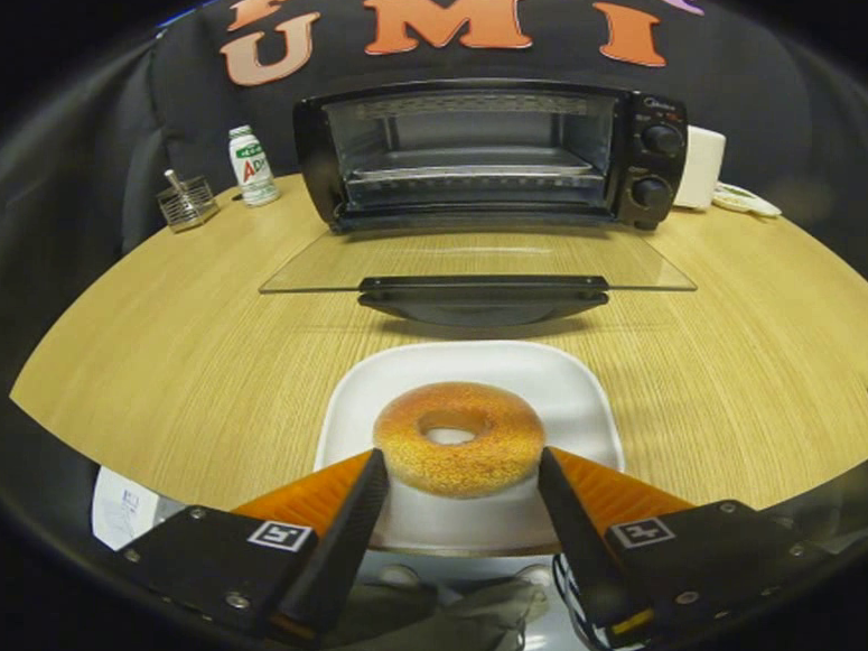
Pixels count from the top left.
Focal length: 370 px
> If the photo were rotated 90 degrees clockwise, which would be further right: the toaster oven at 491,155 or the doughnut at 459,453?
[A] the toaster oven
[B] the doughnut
[A] the toaster oven
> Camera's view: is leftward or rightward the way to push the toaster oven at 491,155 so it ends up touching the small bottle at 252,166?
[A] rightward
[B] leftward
[B] leftward
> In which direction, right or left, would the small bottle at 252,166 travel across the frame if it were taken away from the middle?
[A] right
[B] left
[B] left
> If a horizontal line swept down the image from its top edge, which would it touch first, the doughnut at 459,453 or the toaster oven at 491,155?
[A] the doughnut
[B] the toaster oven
[B] the toaster oven
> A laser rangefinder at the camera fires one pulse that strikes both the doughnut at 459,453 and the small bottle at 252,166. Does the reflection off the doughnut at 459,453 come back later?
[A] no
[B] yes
[A] no
